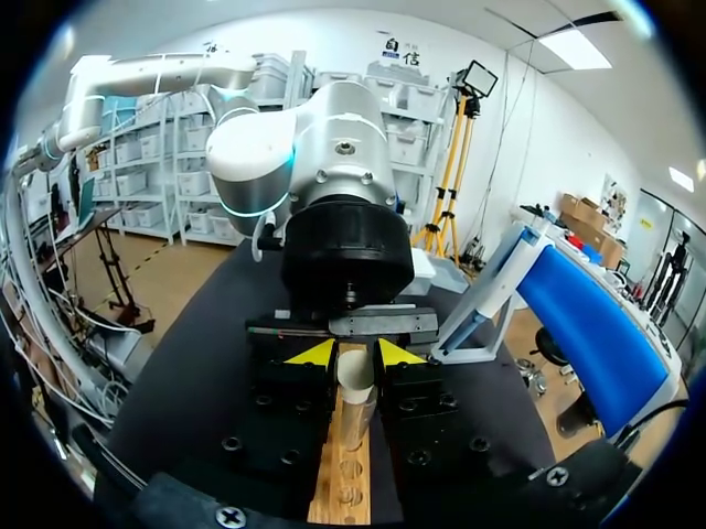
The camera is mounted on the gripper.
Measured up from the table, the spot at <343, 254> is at 279 millimetres.
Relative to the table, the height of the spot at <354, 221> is 289 millimetres.
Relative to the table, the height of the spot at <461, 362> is 0 millimetres.
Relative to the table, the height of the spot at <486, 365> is 0 millimetres.
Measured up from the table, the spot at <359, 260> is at 278 millimetres.
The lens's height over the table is 325 millimetres.
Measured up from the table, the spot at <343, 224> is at 288 millimetres.
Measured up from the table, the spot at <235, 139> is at 320 millimetres.
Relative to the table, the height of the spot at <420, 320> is 218 millimetres.
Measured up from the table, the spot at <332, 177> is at 293 millimetres.
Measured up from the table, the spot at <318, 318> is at 209 millimetres.
